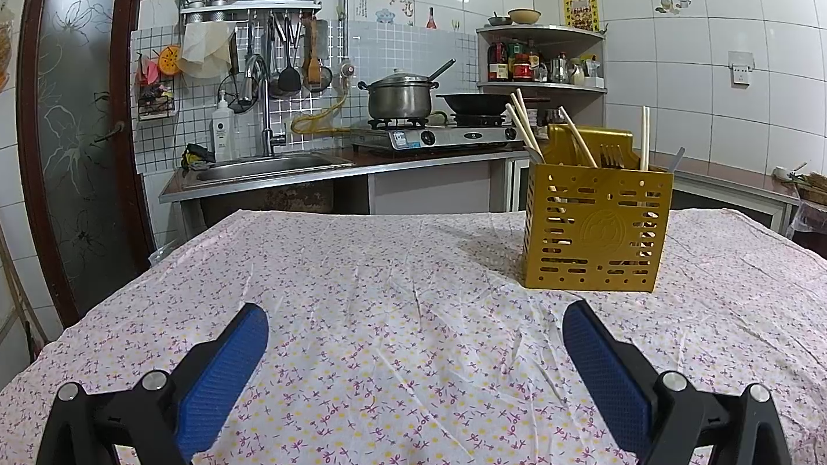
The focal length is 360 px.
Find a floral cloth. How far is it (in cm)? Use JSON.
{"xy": [414, 426], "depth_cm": 18.9}
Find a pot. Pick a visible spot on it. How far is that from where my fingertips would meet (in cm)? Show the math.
Where the fingertips would meet: pixel (412, 300), depth ≈ 13.1 cm
Pot: pixel (401, 94), depth ≈ 129.6 cm
Ahead = object depth - fingertip depth = 129.6 - 13.1 = 116.5 cm
Right of the fingertips ≈ -4.0 cm
Down from the fingertips ≈ -45.6 cm
Straight-line distance = sqrt(ahead^2 + right^2 + down^2) = sqrt(116.5^2 + (-4.0)^2 + (-45.6)^2) = 125.2 cm
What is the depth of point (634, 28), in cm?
153.0
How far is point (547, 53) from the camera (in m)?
1.944
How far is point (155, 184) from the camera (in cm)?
121.3
